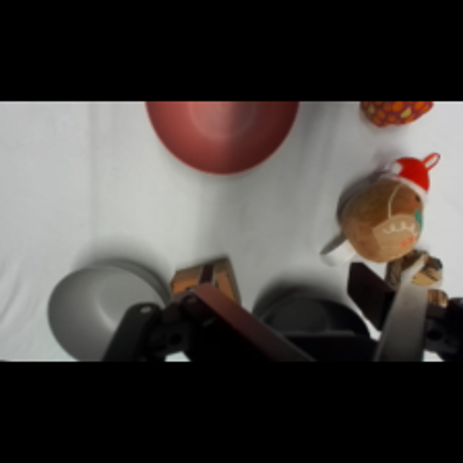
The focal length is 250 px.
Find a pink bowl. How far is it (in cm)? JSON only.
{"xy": [211, 137], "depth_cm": 33.9}
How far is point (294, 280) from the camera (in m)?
0.40
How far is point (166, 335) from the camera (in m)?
0.10
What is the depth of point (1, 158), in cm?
35.2
